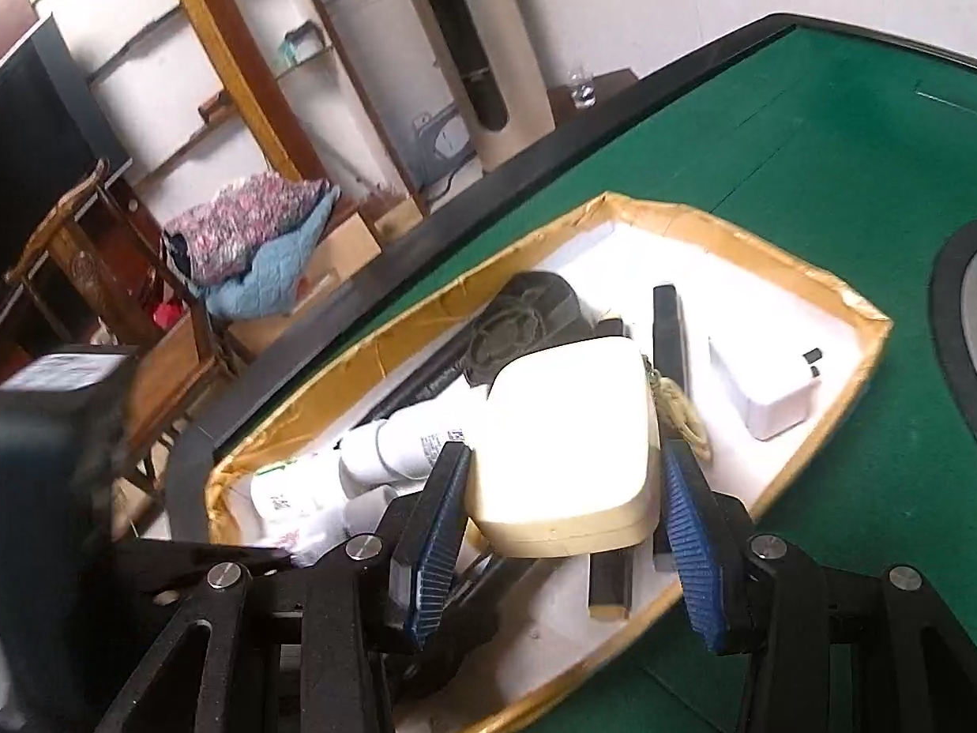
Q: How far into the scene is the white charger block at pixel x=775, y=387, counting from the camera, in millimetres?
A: 163
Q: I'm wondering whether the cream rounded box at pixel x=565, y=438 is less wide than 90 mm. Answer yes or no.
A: yes
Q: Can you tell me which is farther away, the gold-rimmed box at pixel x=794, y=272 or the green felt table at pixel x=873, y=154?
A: green felt table
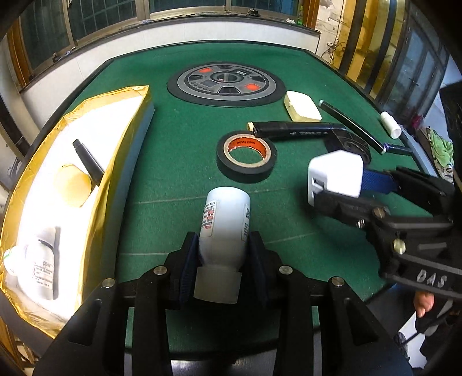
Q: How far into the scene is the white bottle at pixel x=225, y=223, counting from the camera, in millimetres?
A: 106
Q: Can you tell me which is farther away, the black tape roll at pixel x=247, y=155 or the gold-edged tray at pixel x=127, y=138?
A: black tape roll
